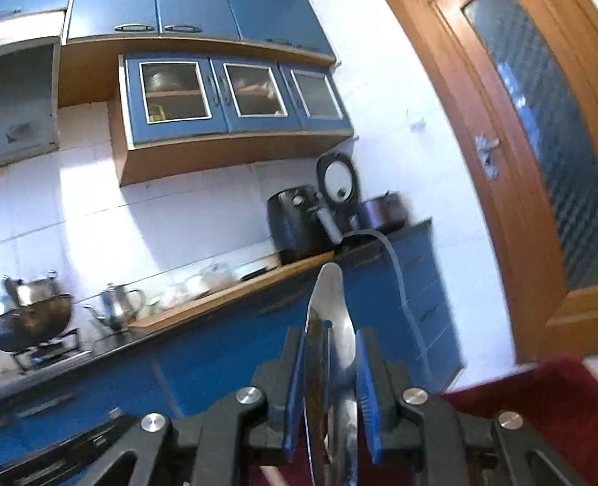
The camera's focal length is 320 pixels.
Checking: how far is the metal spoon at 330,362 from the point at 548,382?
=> 35.3 cm.
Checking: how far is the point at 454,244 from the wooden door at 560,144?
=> 66.5 cm.
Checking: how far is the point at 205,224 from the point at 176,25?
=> 83.5 cm.
